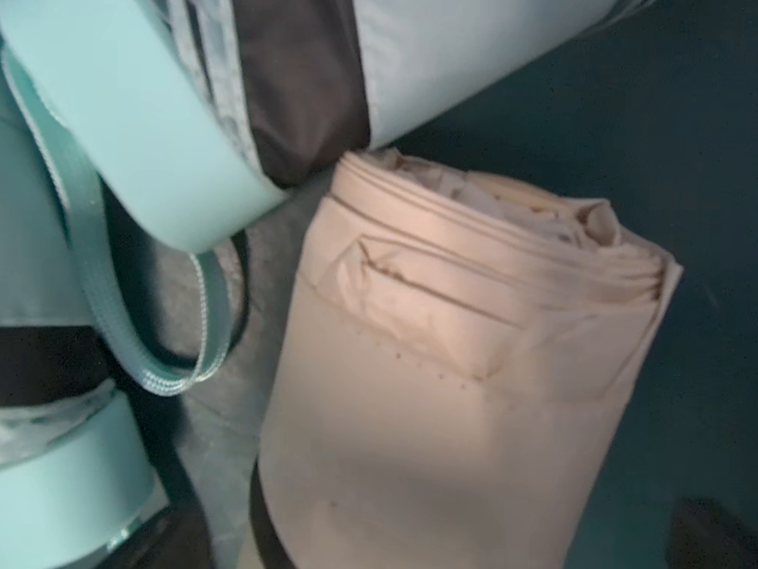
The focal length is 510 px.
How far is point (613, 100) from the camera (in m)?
0.113
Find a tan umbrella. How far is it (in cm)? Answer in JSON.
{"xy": [479, 306], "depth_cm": 7.3}
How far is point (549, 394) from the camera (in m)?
0.075
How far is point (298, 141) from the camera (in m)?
0.082
